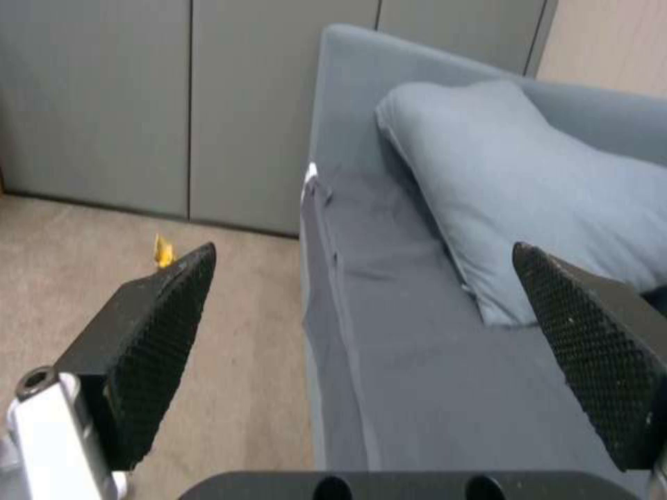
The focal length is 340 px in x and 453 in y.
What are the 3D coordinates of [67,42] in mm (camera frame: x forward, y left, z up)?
(1025, 815, 474)

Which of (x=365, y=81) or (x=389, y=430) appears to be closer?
(x=389, y=430)

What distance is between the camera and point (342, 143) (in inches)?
40.30

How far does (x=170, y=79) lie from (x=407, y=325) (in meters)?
1.060

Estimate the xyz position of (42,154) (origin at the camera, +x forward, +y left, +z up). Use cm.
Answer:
(113.5, 98.7, 24.0)

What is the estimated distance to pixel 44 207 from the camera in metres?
1.115

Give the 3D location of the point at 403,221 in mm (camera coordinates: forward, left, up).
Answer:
(685, -139, 43)

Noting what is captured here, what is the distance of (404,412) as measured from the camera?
290mm

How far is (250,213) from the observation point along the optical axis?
4.306 feet

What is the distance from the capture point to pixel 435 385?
324 millimetres

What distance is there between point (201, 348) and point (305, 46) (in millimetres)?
772

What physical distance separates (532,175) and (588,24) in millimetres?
857

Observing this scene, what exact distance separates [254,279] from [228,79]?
1.668 ft

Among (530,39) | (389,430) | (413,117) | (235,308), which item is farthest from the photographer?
(530,39)

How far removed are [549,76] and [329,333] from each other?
118.2 cm

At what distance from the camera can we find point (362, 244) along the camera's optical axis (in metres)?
0.540

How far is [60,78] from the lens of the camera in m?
1.060

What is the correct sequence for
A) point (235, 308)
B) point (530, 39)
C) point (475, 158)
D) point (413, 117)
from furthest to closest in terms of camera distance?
1. point (530, 39)
2. point (235, 308)
3. point (413, 117)
4. point (475, 158)

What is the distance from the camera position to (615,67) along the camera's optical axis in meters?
0.947

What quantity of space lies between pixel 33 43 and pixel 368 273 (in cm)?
120.3

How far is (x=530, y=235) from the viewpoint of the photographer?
457 mm

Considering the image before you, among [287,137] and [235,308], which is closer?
[235,308]

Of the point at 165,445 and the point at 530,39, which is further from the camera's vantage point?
the point at 530,39
